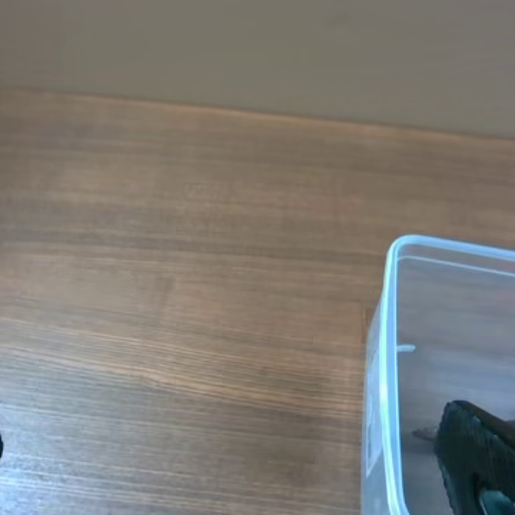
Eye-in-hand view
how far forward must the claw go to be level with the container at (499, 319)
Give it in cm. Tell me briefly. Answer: The container: 21.3 centimeters.
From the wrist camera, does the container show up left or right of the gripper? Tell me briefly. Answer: Going by the photo, right.
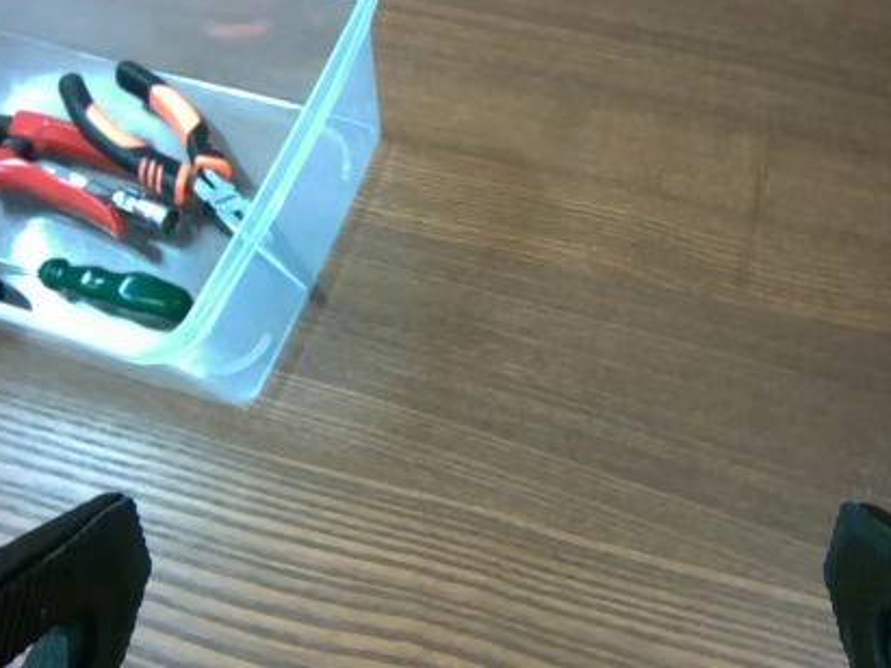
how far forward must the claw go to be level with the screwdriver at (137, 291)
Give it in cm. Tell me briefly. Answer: The screwdriver at (137, 291): 20.9 centimeters.
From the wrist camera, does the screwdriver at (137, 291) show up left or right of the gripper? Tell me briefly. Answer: Going by the photo, left.
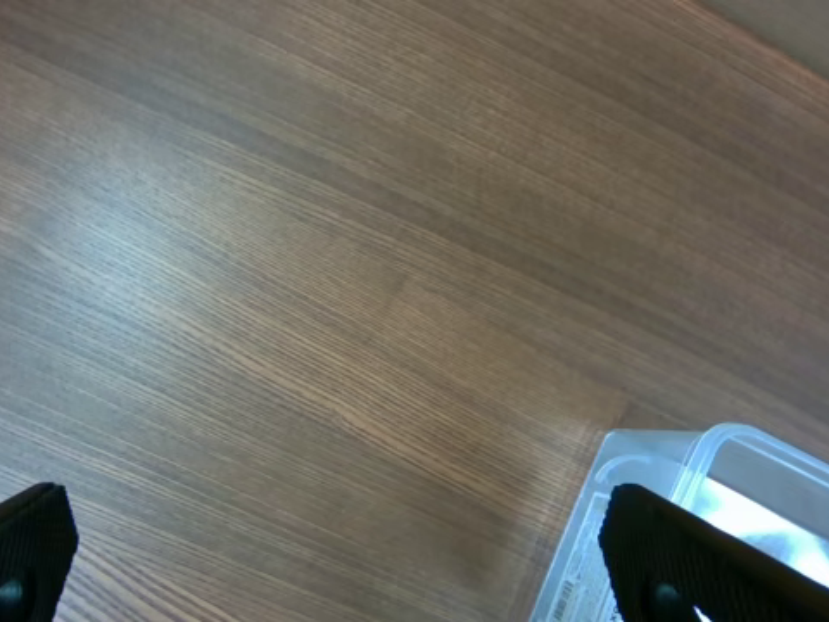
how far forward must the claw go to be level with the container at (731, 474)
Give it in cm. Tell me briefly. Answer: The container: 20.4 centimeters.
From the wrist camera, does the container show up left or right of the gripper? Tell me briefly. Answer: Going by the photo, right.
